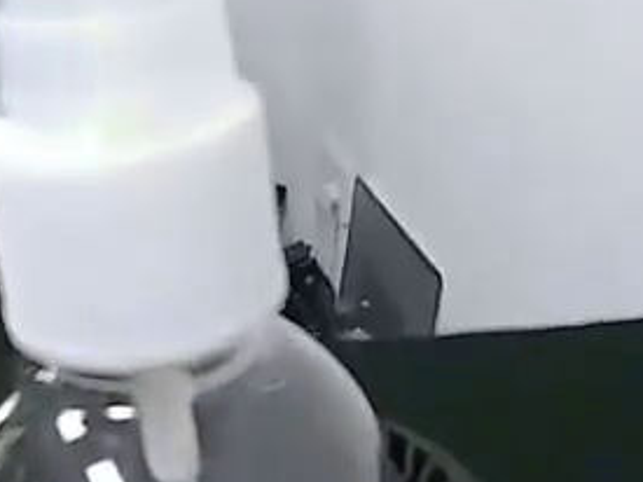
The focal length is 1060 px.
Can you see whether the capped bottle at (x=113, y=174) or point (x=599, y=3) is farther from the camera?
It would be point (x=599, y=3).
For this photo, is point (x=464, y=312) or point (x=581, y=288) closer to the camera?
Point (x=581, y=288) sits closer.
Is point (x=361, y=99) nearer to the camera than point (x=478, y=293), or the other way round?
It looks like point (x=478, y=293) is nearer.
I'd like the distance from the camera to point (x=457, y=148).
The depth is 113.2 cm.
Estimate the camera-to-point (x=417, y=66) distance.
Point (x=417, y=66) sits about 121.0 cm away.
